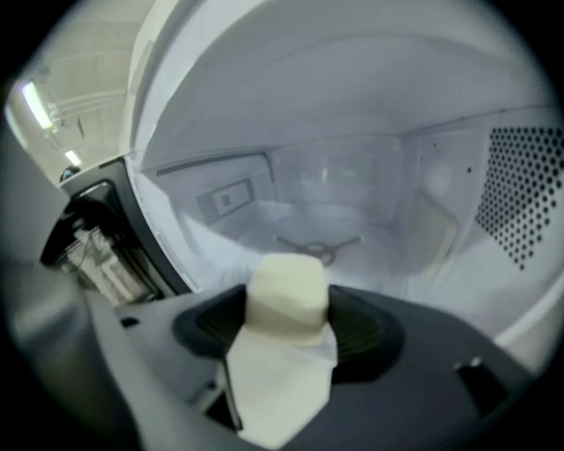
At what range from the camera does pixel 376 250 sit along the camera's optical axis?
0.201 m

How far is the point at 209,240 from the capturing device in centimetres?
21.5

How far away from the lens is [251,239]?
0.925ft

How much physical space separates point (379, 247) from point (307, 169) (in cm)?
22.5

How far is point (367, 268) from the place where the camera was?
0.175m

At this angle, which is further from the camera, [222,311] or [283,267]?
[283,267]

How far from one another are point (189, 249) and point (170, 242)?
0.034 m

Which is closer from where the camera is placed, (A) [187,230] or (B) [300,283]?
(B) [300,283]

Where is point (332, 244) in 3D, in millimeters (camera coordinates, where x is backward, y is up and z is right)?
(-236, -41, 91)

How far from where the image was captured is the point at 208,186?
0.679 ft

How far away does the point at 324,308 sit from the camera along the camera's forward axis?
0.254 ft

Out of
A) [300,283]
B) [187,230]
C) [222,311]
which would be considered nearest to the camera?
[222,311]

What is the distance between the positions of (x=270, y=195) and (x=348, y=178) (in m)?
0.205

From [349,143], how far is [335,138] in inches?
1.17

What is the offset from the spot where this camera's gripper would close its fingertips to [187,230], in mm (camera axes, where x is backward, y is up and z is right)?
(-70, 41, -139)

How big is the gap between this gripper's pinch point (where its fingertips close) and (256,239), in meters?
0.182

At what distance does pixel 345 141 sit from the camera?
8.87 inches

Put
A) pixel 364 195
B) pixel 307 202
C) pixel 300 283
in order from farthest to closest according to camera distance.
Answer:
pixel 307 202
pixel 364 195
pixel 300 283

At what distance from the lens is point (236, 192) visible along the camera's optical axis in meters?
0.272

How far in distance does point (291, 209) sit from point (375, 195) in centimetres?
21.5

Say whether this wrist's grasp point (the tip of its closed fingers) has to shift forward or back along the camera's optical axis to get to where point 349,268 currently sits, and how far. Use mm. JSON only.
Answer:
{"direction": "forward", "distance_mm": 77}

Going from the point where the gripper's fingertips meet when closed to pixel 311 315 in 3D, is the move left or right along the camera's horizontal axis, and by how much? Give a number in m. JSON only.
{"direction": "right", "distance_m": 0.025}

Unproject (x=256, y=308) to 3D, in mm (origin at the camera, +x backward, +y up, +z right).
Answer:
(-78, -58, -18)

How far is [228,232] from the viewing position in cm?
25.6

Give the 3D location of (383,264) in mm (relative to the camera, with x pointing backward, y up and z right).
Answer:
(-172, -66, 156)

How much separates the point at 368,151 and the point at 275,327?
11.88 inches

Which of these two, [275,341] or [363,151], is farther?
[363,151]
